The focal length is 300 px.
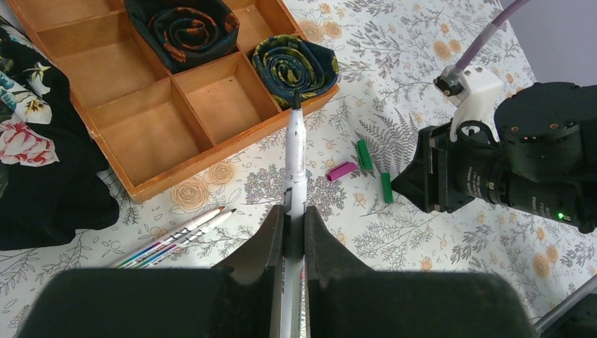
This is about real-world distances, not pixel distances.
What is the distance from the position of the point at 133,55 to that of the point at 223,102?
0.110 metres

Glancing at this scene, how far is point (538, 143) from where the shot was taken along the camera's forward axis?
8.19 inches

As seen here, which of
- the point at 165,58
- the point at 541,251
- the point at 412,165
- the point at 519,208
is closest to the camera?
the point at 519,208

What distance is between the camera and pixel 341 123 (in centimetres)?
42.4

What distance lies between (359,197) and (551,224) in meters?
0.396

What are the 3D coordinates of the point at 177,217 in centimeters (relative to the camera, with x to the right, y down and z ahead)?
(-12.8, 4.9, 31.7)

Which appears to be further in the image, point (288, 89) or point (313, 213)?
point (288, 89)

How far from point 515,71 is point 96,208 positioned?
75.3 cm

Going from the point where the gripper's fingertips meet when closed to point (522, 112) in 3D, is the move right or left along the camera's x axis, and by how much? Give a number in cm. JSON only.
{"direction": "right", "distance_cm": 16.7}

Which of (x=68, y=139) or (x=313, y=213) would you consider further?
(x=68, y=139)

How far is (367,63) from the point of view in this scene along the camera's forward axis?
1.546 ft

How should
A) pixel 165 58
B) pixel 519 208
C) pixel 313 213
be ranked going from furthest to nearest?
pixel 165 58, pixel 519 208, pixel 313 213

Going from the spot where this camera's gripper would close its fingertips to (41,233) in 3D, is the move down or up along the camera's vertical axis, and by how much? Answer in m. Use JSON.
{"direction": "down", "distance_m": 0.031}

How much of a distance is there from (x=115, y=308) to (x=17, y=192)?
0.286 metres

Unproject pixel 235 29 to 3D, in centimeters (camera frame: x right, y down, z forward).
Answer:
(-6.8, -15.1, 32.0)

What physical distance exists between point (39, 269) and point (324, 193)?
29.4 cm

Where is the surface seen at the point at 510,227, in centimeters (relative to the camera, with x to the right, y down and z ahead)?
(34.6, 9.2, 49.4)

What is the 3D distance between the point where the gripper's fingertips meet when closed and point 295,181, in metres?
0.030

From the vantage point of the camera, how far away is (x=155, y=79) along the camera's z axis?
33.8cm

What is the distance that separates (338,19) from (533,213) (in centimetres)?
37.5

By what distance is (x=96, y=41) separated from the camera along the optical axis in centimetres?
31.9

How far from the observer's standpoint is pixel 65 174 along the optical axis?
24.6 centimetres

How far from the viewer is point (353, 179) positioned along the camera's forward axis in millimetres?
408

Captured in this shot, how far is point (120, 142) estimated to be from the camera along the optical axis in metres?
0.312

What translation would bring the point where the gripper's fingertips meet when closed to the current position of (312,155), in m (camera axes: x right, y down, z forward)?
(0.018, -0.040, 0.245)

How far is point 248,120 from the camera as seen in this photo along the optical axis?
37.0cm
